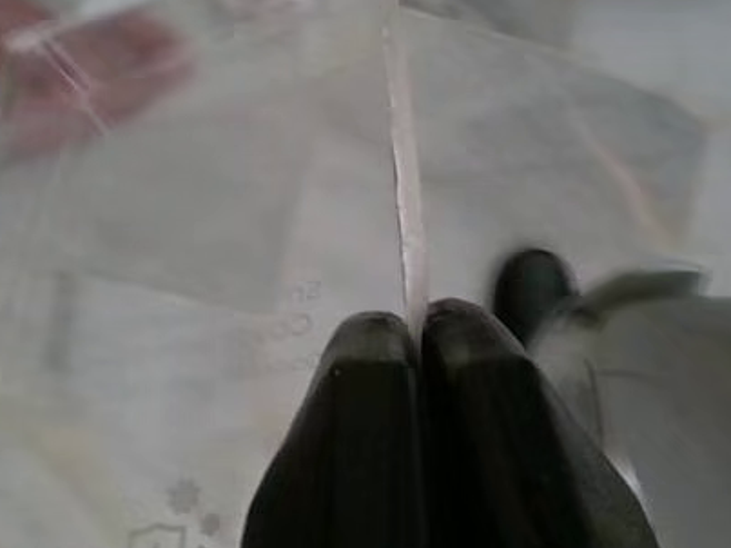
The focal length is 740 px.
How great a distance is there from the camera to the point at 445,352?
0.255 feet

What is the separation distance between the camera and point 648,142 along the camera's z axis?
615 millimetres

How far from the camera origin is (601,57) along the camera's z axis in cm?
62.0

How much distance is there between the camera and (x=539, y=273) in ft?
1.977

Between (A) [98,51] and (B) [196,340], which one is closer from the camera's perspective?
(B) [196,340]

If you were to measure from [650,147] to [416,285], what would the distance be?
0.572 m

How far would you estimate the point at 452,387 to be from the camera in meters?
0.074

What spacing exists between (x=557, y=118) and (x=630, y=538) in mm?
597

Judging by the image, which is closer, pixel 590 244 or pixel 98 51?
pixel 98 51

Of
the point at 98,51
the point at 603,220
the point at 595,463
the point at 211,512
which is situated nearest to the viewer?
the point at 595,463

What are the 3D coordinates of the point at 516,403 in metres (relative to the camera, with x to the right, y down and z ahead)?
(0.014, 0.012, 0.071)

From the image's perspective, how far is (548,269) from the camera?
1.987 ft

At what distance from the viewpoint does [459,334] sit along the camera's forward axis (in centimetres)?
7.9

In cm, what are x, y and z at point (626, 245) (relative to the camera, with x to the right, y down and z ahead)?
(21.7, -2.4, 61.4)

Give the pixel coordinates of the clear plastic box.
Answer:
(135,302)

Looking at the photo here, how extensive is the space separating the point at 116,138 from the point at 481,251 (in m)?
0.481

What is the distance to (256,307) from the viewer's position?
0.137m

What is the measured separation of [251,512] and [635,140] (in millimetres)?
613
